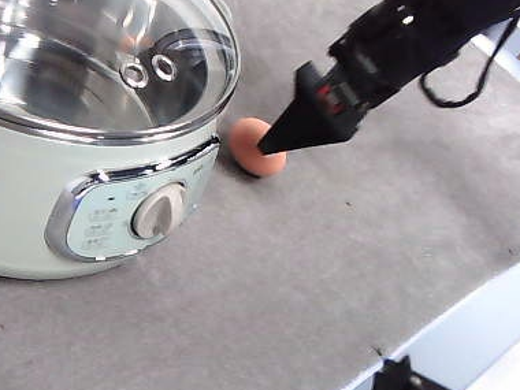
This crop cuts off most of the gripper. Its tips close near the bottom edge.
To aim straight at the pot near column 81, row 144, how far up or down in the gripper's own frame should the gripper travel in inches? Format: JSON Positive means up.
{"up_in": 0.7}
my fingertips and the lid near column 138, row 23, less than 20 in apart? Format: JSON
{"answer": true}
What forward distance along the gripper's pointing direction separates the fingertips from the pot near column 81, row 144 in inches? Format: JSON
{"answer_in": 7.3}
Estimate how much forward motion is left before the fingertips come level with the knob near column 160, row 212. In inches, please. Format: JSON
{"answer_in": 8.9}
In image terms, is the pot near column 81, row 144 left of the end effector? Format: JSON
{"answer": true}
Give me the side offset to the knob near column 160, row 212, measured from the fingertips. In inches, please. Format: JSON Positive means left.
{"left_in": 0.2}
